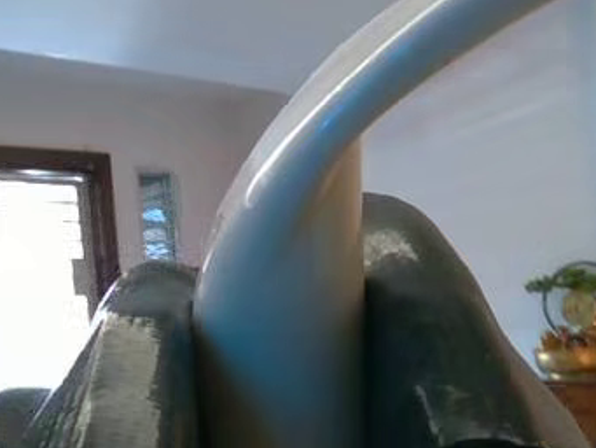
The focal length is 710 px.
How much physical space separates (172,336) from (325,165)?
0.02 m

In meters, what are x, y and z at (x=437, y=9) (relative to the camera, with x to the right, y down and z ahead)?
(0.012, -0.018, 0.063)

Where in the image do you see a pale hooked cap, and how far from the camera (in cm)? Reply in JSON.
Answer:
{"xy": [406, 39], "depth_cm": 6.4}

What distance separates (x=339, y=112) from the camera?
6.5cm

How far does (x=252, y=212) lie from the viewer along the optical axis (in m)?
0.07

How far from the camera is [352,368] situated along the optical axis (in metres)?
0.07

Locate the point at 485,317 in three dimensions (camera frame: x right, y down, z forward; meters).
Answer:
(0.019, 0.010, 0.074)

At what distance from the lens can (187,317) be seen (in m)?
0.07

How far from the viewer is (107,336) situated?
0.07 m

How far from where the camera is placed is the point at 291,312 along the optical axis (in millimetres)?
70

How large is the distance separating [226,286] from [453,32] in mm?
31

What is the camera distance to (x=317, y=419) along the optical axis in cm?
7.5

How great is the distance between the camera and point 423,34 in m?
0.06

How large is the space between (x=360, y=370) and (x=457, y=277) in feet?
0.05
